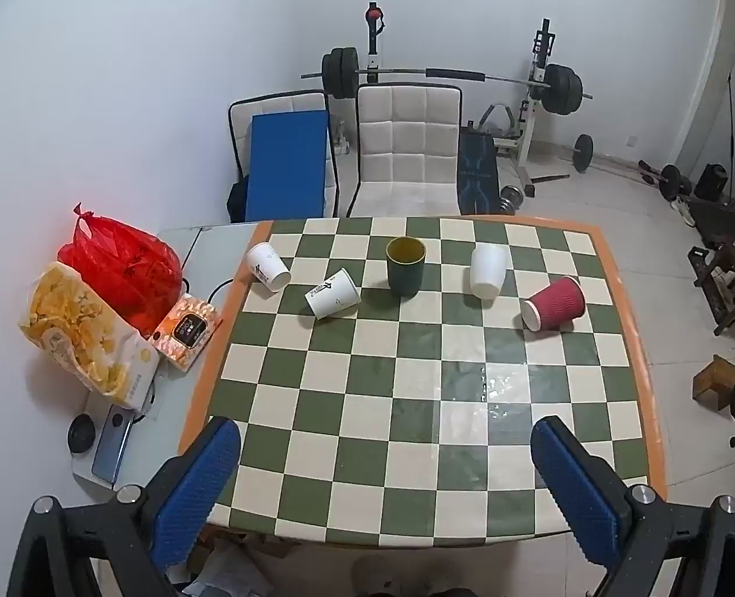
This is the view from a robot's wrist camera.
Between the green cup at (406, 266) and the spot at (534, 140), the lens is nearest to the green cup at (406, 266).
As far as I can tell, the red cup at (554, 304) is 0.609 meters from the camera.
The estimated depth of the table at (638, 363) from the camera is 0.576 meters.
Between the spot at (682, 300) and the white cup at (486, 270), the one closer to the camera is the white cup at (486, 270).
Between the spot at (90, 417) and the spot at (179, 522), the nearer to the camera turns out to be the spot at (179, 522).
The spot at (128, 369) appears at a camera distance of 0.552 meters.
From the viewpoint of this photo, the spot at (331, 316) is 0.701 meters away.
The camera is separated from the spot at (274, 42) by 1.532 meters.
